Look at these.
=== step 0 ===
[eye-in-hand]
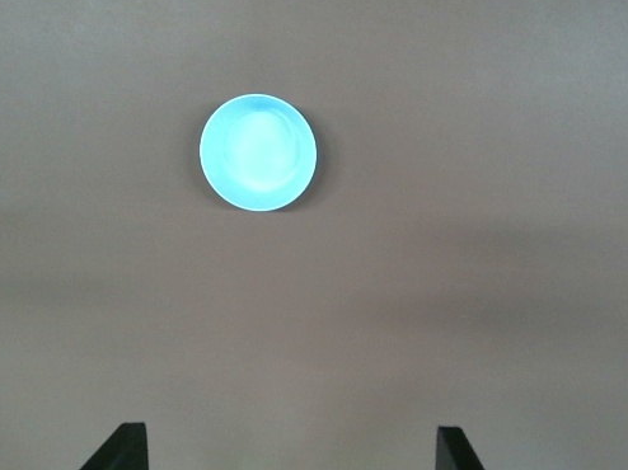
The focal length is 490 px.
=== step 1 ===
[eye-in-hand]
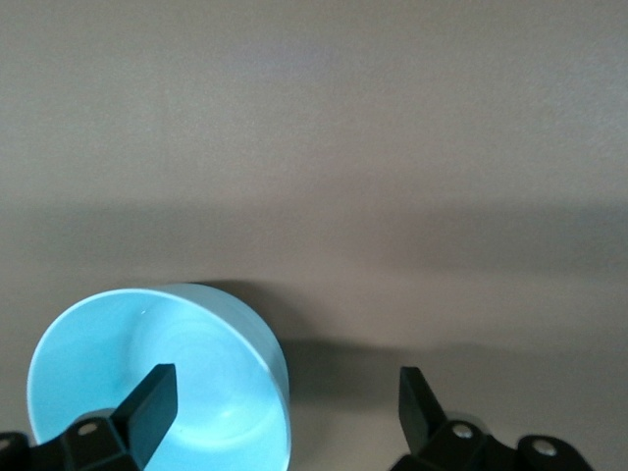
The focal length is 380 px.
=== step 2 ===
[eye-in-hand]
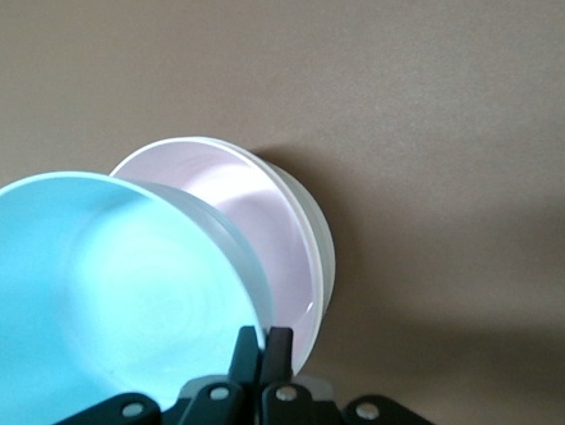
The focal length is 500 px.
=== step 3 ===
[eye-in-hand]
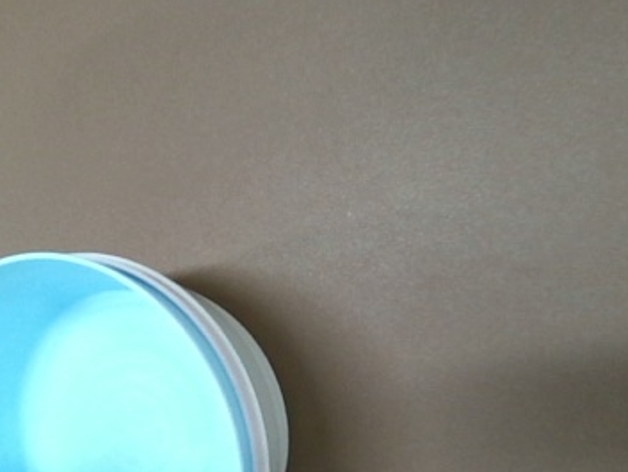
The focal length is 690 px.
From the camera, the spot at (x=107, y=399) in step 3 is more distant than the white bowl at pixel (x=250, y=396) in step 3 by 46mm.
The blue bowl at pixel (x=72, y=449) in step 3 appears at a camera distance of 230mm.
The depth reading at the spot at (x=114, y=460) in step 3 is 228mm.
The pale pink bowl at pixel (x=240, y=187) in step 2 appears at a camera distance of 253mm.
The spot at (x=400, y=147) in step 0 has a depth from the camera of 558mm.
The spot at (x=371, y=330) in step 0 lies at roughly 616mm from the camera.
